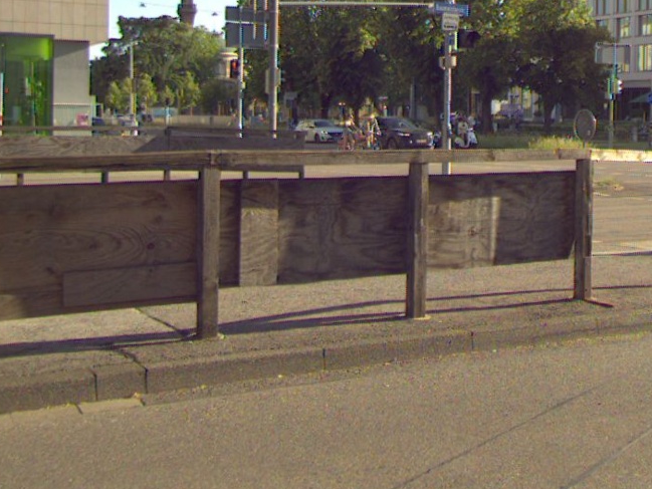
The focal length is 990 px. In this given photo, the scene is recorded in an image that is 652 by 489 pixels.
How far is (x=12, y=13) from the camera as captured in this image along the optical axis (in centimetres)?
3780

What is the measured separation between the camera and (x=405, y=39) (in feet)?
227

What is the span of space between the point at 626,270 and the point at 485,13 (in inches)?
2170

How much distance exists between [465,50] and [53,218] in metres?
56.8

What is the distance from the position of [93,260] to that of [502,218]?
281cm

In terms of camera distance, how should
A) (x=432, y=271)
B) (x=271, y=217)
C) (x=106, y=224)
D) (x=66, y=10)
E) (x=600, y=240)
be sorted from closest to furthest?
(x=106, y=224), (x=271, y=217), (x=432, y=271), (x=600, y=240), (x=66, y=10)

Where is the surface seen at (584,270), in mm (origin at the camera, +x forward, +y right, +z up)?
(8315, 2194, -211)

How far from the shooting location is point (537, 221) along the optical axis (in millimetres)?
7028

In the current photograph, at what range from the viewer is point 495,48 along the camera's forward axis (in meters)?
60.7

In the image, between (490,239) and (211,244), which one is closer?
(211,244)

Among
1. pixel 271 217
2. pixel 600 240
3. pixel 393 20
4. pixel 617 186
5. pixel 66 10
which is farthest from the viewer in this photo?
pixel 393 20

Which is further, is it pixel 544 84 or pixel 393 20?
pixel 393 20

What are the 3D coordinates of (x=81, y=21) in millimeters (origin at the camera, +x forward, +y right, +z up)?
(38889, -9493, 8400)

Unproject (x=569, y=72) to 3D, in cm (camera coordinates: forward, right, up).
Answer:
(5807, 1472, 989)

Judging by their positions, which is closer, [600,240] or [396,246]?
[396,246]

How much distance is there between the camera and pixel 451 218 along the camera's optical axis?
6672 mm

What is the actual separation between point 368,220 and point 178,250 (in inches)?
49.0

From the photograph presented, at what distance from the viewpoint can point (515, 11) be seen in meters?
58.0

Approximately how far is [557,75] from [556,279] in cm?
5290

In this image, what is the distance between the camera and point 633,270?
8.37 m

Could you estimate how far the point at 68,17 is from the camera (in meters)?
38.6

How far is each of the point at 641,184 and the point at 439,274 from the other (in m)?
12.2

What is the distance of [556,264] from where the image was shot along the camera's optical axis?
346 inches
